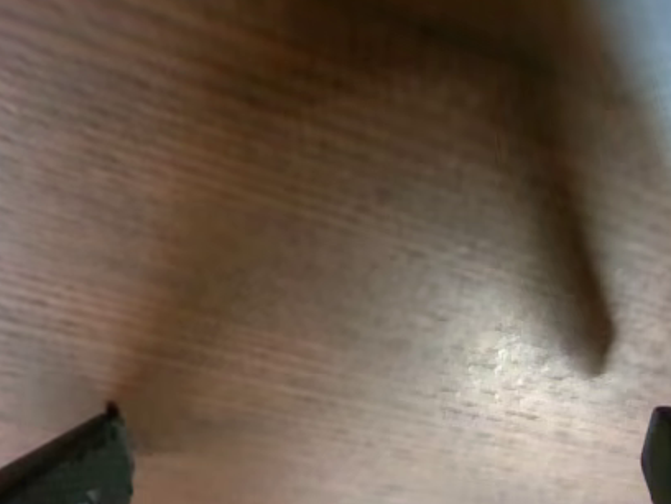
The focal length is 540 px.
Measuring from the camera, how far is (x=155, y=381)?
98 mm

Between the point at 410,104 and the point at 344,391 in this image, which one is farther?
the point at 344,391

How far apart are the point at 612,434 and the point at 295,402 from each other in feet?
0.223

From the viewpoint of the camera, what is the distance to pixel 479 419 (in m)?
0.105

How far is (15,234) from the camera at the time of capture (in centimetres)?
8.3

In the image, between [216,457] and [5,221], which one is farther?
[216,457]

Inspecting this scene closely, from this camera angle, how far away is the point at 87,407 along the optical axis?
101 millimetres

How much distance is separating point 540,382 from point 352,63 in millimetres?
69

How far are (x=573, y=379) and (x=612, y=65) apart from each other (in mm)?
60

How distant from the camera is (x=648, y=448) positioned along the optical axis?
0.296 ft

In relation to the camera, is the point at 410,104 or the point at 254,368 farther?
the point at 254,368

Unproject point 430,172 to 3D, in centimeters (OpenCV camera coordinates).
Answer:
(1.4, -1.2, 7.9)

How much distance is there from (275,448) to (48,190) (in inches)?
2.45

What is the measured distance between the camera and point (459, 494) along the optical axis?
0.117 metres

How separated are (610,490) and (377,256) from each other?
0.086m

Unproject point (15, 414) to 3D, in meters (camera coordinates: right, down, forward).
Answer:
(-0.057, 0.029, 0.101)

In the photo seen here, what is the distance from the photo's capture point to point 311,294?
8.9cm

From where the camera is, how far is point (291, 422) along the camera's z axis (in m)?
0.104

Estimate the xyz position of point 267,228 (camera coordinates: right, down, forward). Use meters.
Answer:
(-0.010, -0.004, 0.083)

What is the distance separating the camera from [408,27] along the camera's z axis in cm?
6.8

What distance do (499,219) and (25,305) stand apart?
0.076m
